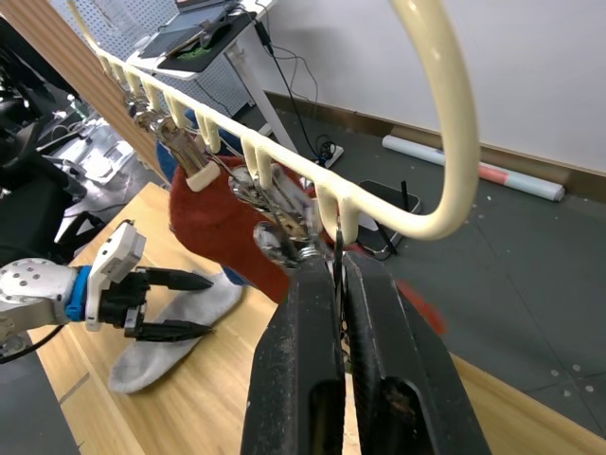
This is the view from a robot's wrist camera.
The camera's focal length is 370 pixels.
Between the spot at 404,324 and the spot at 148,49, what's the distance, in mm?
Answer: ~1501 millimetres
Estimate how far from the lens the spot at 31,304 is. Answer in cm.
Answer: ~34 centimetres
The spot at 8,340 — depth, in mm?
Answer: ~354 millimetres
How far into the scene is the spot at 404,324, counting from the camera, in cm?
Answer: ~7 centimetres
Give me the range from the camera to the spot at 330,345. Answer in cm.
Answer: ~6 centimetres
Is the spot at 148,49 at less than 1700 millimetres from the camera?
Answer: yes
